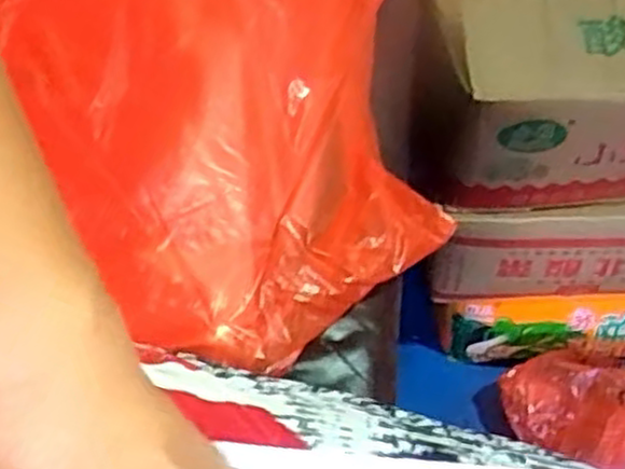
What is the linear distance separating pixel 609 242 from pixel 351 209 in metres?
0.45

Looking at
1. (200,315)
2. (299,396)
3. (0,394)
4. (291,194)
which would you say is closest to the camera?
(0,394)

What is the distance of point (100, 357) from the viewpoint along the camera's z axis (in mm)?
267

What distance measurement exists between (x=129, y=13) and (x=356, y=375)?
0.944ft

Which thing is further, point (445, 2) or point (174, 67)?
point (445, 2)

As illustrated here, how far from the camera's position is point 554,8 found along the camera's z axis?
2.466 ft

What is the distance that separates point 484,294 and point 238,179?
528 millimetres

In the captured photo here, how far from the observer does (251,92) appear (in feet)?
1.77

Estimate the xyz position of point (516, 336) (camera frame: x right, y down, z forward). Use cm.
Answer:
(26.2, 13.1, 103.4)

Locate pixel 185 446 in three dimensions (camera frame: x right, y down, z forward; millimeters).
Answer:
(-44, 74, 286)

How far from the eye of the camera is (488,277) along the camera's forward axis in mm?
931

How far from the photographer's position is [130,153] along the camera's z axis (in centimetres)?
50.9

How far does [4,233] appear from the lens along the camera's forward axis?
0.26 m

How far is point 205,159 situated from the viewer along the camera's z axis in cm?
50.5

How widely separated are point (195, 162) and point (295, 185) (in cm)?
6.3

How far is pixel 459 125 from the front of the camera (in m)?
0.73

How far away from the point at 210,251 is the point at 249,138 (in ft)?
0.27

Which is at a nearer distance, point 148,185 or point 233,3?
point 148,185

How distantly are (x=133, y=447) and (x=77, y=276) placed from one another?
5.9 cm

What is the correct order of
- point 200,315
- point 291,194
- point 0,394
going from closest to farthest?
point 0,394, point 200,315, point 291,194

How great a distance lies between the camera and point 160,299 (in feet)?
1.52

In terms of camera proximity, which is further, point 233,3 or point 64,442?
point 233,3

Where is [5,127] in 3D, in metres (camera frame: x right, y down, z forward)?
(-0.099, -0.034, 0.272)
